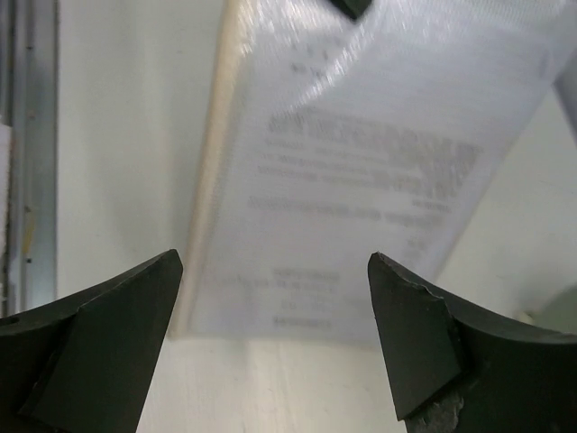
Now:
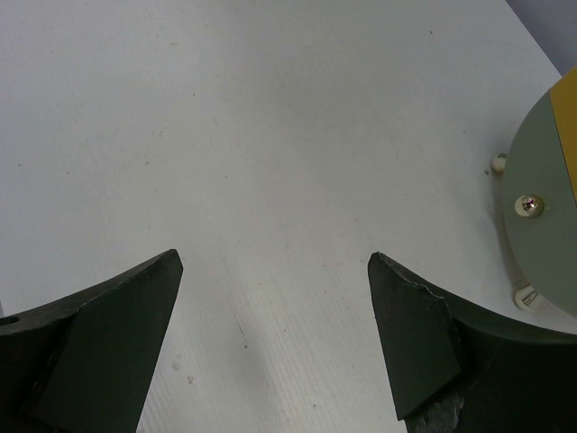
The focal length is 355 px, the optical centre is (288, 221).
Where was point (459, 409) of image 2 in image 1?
on the gripper
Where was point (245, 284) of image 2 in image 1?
[258, 388]
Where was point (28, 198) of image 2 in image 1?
[97, 268]
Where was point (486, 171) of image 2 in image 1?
hidden
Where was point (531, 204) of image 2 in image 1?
hidden
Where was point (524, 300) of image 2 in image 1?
out of view
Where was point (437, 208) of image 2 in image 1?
hidden
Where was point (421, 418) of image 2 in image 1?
on the gripper
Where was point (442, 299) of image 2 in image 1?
on the gripper
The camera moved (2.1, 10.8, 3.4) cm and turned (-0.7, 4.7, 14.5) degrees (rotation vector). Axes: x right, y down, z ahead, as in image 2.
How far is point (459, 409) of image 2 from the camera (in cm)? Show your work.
Match in image 1: it moves with the camera, so can't triangulate
Depth by eye ≈ 7.4 cm
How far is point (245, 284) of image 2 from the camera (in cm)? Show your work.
Match in image 1: (258, 388)
Lens distortion: small
With the camera's turn undone = (258, 388) rotated by (0.7, -4.7, -14.5) degrees = (271, 389)
Disparity in y = 389 - 284 = 105 px
Pixels from centre = 389 - 221 = 168 px
Depth = (focal length * move down - pixels from centre * move ahead) / disparity = (355 * 10.8 - 168 * 3.4) / 105 = (3834 - 571.2) / 105 = 3262.8 / 105 = 31.1 cm
